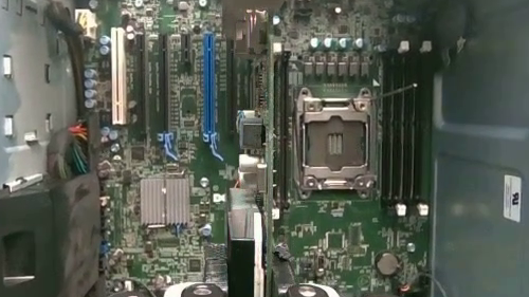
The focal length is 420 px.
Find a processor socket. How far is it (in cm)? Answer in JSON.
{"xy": [335, 130], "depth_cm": 38.4}
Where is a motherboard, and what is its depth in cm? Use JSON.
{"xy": [192, 103], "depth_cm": 38.4}
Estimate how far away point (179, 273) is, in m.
0.392
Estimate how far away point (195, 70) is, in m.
0.383
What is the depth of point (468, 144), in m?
0.333
